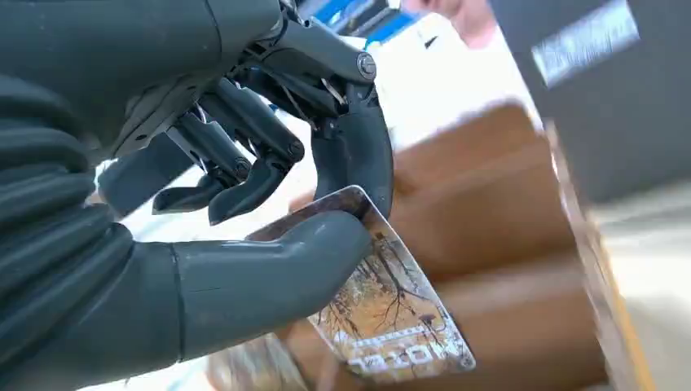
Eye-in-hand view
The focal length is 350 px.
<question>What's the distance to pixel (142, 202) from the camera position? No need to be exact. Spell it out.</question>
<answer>Six hundred eighty-seven millimetres</answer>
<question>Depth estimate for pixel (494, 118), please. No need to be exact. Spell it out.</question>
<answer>Two hundred fourteen millimetres</answer>
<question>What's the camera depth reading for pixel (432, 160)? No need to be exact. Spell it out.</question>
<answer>Two hundred thirty-seven millimetres</answer>
